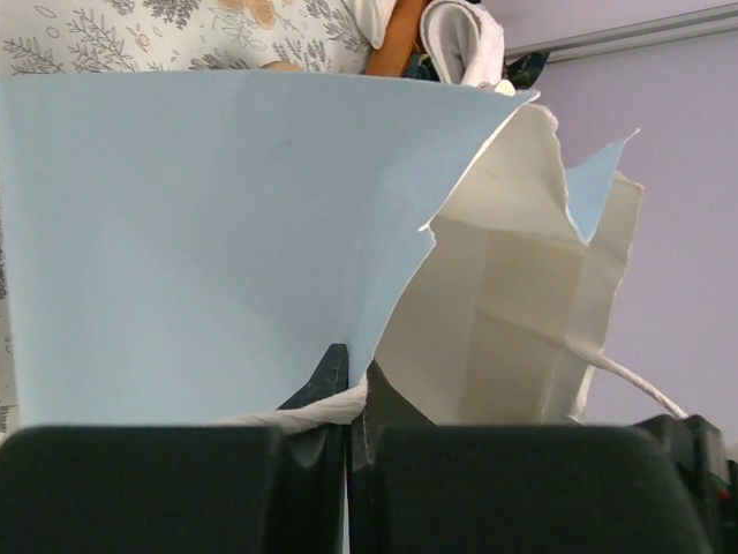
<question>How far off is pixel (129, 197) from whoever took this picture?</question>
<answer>21.6 centimetres</answer>
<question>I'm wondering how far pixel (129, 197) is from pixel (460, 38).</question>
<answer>46.7 centimetres</answer>
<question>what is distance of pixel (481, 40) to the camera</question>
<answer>59.2 centimetres</answer>
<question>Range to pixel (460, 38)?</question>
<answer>56.2 centimetres</answer>
